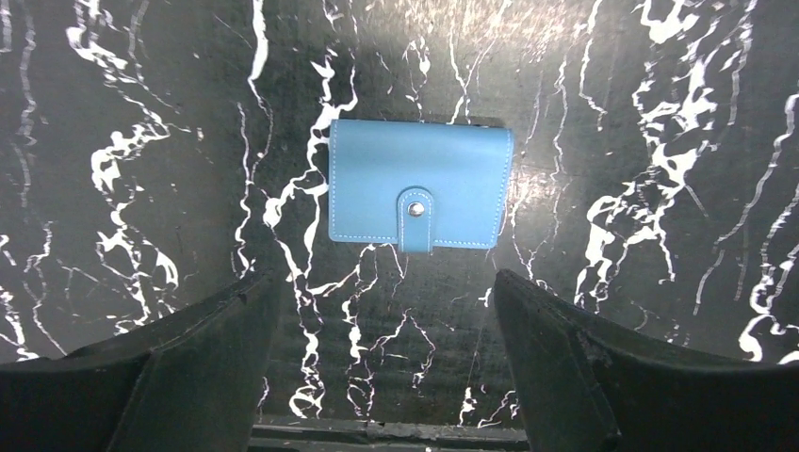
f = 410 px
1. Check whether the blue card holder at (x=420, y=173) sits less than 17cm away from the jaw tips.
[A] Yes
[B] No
A
